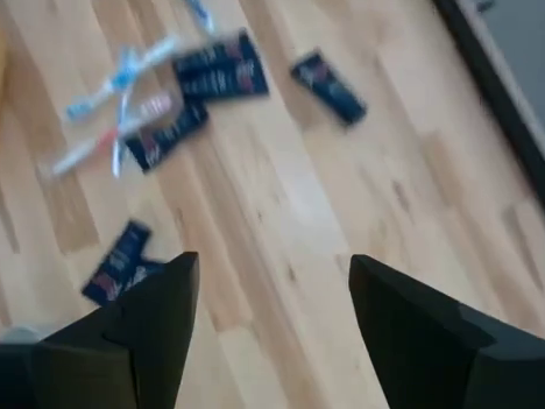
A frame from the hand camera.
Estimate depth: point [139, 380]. around 6.1 cm
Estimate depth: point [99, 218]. around 42.3 cm
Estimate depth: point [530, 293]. around 44.9 cm
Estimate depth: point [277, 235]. around 43.7 cm
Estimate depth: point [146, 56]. around 45.4 cm
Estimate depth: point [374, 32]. around 48.6 cm
